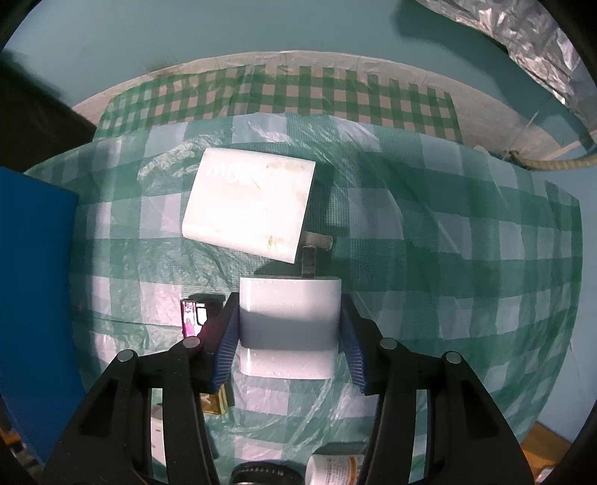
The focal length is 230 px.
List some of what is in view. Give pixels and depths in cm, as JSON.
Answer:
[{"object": "white charger", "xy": [289, 328], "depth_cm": 9.7}, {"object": "white block", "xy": [250, 208], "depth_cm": 10.1}]

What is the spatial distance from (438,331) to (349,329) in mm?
80

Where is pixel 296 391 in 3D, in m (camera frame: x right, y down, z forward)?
(0.004, 0.093, 0.121)

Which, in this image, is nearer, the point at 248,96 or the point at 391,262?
the point at 391,262

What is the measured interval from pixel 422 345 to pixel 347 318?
0.238ft

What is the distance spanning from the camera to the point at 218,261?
0.130m

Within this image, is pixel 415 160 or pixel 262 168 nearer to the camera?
pixel 262 168

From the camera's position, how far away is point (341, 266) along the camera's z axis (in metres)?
0.125

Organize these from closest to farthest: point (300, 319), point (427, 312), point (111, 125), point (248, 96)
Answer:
point (300, 319) < point (427, 312) < point (248, 96) < point (111, 125)

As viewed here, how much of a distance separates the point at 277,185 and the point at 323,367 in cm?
8.7

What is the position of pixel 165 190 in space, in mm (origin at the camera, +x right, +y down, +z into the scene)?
(-82, -34, 135)

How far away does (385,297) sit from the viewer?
0.401 ft

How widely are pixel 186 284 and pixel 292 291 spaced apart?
72 millimetres

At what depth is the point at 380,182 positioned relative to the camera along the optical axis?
0.126 metres

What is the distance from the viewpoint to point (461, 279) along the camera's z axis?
0.119m

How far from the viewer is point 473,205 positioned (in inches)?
4.78

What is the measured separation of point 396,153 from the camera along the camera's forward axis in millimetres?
127

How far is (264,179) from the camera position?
0.335ft
